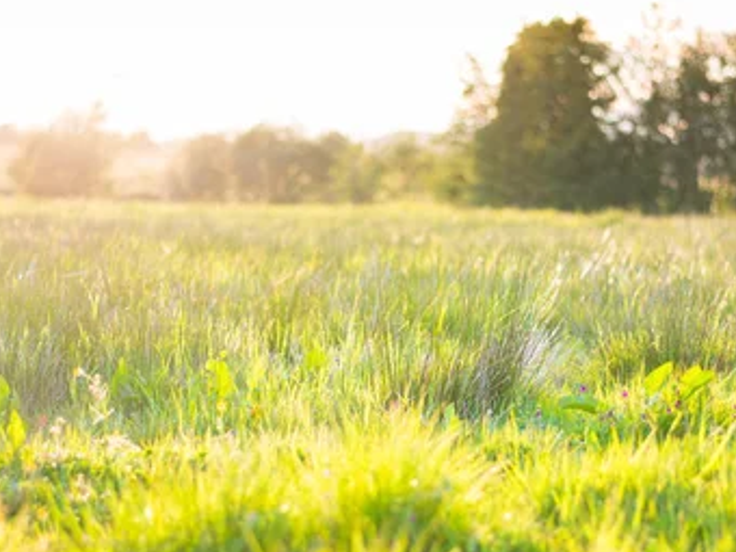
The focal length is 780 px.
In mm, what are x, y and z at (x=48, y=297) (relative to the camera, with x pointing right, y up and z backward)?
(-1738, -124, -4380)

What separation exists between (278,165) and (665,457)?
2354 inches

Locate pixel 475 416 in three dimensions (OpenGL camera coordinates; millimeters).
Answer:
(426, -558, -3062)

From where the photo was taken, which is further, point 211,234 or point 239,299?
point 211,234

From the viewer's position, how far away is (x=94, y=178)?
54818mm

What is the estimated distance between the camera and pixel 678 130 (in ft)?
122

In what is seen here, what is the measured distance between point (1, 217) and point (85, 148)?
151ft

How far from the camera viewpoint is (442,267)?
547cm

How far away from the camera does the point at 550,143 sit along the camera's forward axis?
40438 millimetres

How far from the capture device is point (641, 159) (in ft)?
127

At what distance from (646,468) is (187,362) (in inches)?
81.4

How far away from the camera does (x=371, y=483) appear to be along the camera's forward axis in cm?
188

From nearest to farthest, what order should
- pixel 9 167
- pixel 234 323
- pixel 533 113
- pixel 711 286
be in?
pixel 234 323
pixel 711 286
pixel 533 113
pixel 9 167

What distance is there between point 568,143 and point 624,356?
37.1 meters

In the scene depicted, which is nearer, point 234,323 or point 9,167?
point 234,323

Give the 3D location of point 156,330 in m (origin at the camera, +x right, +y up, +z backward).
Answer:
(-1.03, -0.27, -3.89)

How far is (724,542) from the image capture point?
5.64ft

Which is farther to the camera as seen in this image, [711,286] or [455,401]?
[711,286]

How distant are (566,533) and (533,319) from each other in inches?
79.1

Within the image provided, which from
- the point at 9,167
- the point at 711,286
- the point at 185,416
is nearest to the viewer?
the point at 185,416

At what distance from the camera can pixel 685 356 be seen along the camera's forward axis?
12.1ft

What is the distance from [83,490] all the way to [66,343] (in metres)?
1.83

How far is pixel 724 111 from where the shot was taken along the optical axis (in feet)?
116
